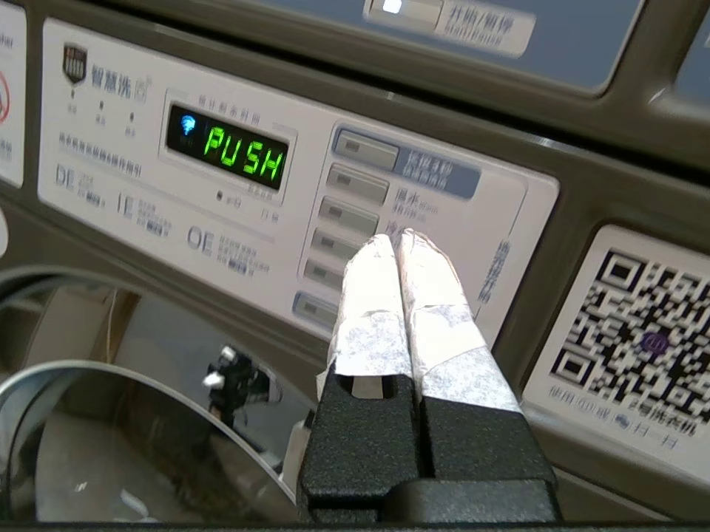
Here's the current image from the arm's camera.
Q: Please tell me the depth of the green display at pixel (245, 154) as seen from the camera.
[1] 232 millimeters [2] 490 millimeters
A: [1]
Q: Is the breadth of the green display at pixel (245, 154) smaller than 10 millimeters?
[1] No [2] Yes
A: [1]
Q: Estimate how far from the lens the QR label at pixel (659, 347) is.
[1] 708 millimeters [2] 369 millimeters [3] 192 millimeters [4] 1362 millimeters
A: [3]
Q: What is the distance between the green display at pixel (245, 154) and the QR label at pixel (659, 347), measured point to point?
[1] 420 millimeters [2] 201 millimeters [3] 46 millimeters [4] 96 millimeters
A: [2]
